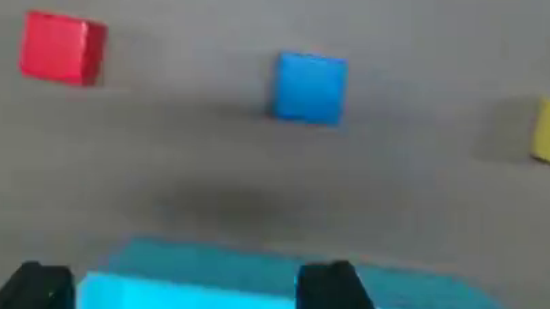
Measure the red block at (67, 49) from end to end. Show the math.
True size ≈ 6.0 cm
Opposite edges: (24, 41), (101, 56)
Size in pixels = √((101 - 24)² + (56 - 41)²) = 78 px
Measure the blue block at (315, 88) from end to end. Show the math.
True size ≈ 5.0 cm
Opposite edges: (275, 84), (343, 92)
Size in pixels = √((343 - 275)² + (92 - 84)²) = 68 px
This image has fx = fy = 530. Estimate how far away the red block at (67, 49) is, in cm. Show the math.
Distance from the camera = focal length · true size / size in pixels = 530 · 6.0 / 78 = 40.8 cm
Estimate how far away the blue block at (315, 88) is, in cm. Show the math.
Distance from the camera = focal length · true size / size in pixels = 530 · 5.0 / 68 = 39.0 cm
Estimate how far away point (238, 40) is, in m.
0.436
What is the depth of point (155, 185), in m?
0.452
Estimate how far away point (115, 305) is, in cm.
44.5
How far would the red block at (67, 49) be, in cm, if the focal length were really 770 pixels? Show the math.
Distance from the camera = focal length · true size / size in pixels = 770 · 6.0 / 78 = 59.2 cm
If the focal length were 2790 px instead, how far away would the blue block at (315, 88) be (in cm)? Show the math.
Distance from the camera = focal length · true size / size in pixels = 2790 · 5.0 / 68 = 205.1 cm
